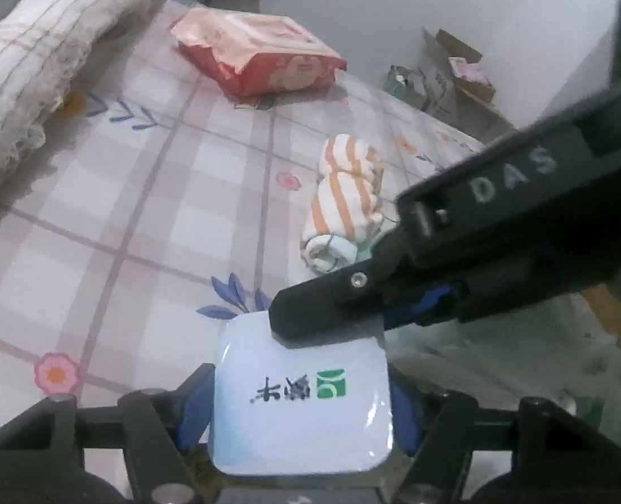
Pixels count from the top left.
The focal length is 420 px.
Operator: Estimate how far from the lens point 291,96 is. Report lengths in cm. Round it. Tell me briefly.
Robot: Maybe 42 cm.
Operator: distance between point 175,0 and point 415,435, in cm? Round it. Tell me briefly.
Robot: Around 57 cm.
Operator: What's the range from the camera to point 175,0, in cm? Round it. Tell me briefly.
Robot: 47 cm from the camera.
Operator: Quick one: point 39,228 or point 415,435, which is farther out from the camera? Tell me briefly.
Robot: Point 39,228.
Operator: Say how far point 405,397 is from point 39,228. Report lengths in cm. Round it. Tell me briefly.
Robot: Just about 19 cm.
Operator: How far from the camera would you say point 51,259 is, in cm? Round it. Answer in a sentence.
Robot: It's roughly 18 cm from the lens.
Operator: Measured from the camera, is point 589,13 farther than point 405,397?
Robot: yes
